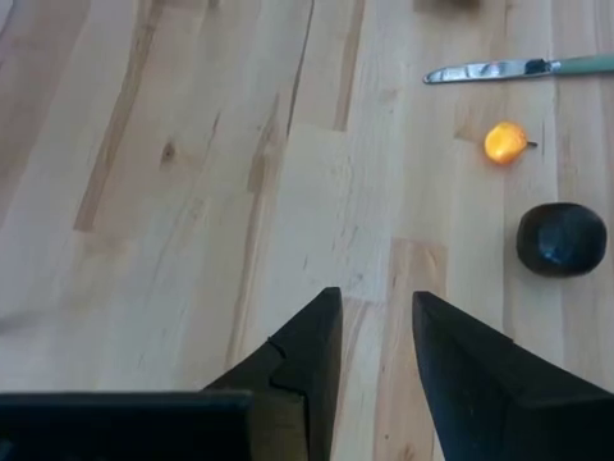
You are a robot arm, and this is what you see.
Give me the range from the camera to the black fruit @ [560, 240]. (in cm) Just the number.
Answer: 25.9
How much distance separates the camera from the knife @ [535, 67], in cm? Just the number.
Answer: 35.0
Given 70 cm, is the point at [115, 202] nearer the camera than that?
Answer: Yes.
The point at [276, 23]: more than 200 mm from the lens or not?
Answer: Yes.
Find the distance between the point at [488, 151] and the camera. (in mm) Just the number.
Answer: 319
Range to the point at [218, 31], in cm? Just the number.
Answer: 34.8
